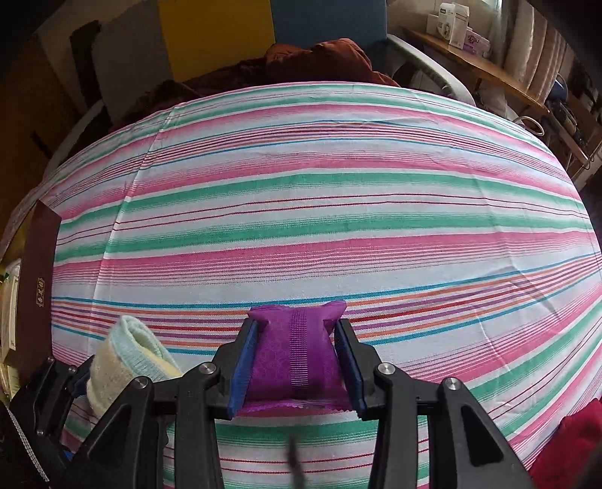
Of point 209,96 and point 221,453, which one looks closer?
point 221,453

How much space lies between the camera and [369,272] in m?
0.14

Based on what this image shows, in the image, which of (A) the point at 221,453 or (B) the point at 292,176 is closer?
(A) the point at 221,453

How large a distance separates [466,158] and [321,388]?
0.858ft

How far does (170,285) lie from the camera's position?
0.15 metres

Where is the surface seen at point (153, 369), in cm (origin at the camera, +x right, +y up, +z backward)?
(-7.3, -5.5, -9.3)

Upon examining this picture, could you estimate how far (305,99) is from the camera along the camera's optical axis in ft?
0.75

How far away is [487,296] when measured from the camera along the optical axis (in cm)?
12.9

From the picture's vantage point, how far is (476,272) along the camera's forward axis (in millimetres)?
137

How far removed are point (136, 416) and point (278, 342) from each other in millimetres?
67

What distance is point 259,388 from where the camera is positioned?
9.0cm

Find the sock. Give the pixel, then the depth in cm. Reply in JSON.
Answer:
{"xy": [124, 361], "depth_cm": 9.0}

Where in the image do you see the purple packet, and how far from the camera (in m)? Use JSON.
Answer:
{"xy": [297, 357], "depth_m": 0.093}

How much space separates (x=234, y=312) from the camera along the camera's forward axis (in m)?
0.14

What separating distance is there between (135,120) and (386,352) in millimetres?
670

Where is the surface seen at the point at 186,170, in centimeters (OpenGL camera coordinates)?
(-10.5, 8.9, -19.2)

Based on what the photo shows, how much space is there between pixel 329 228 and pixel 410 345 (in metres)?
0.10

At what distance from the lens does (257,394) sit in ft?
0.29

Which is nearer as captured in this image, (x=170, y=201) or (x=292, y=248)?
(x=292, y=248)
